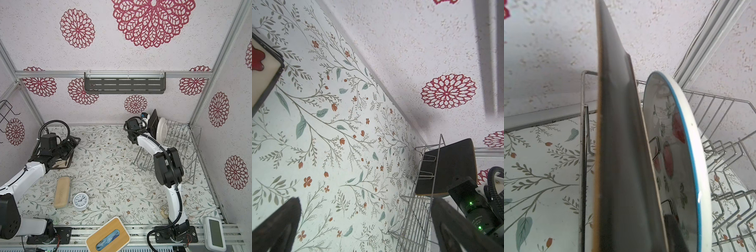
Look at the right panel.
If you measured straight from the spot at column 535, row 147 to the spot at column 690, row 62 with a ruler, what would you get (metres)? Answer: 0.388 metres.
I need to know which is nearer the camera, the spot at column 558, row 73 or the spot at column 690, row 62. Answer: The spot at column 558, row 73.
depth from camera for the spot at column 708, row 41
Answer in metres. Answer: 0.398 metres.
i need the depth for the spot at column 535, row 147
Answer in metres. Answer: 0.278 metres.
